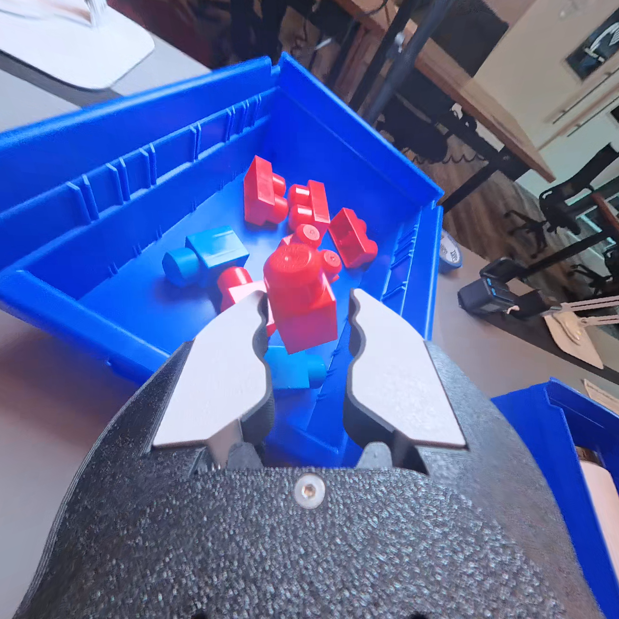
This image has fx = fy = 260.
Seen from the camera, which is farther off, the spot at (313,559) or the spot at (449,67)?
the spot at (449,67)

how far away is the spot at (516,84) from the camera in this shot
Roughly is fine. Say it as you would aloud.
three hundred forty-two centimetres

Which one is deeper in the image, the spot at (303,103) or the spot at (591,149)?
the spot at (591,149)

